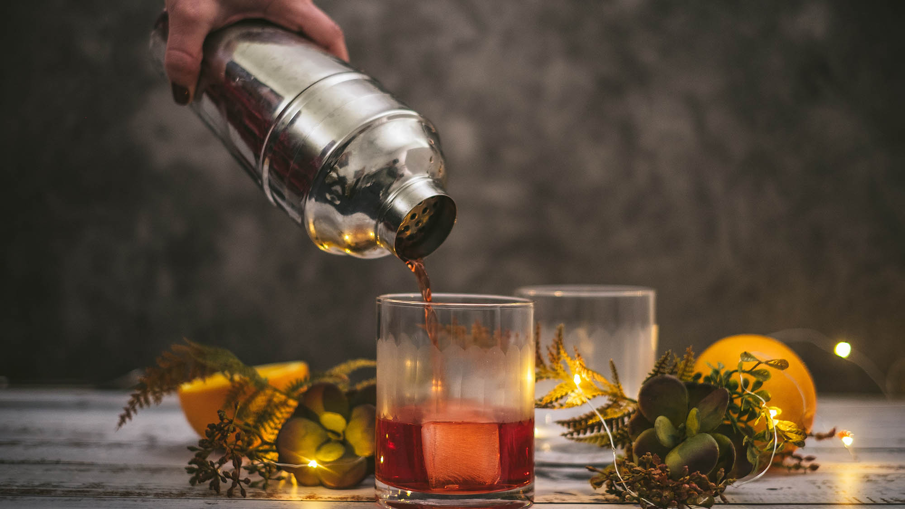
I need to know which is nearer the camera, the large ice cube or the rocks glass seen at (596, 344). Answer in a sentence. The nearer to the camera, of the large ice cube and the rocks glass seen at (596, 344), is the large ice cube.
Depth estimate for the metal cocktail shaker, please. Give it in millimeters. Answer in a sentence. Looking through the camera, the metal cocktail shaker is about 540 millimeters away.
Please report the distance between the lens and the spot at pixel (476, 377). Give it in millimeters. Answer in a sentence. The spot at pixel (476, 377) appears at a camera distance of 493 millimeters.
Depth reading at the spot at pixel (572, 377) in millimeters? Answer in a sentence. The estimated depth of the spot at pixel (572, 377) from the camera is 566 millimeters.
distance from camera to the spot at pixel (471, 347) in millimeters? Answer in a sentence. Measured from the camera, the spot at pixel (471, 347) is 490 millimeters away.
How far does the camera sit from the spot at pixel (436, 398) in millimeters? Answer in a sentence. The scene depth at the spot at pixel (436, 398) is 492 millimeters.
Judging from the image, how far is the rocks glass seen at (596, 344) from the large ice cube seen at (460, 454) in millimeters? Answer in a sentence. A straight line from the rocks glass seen at (596, 344) to the large ice cube seen at (460, 454) would be 162 millimeters long.
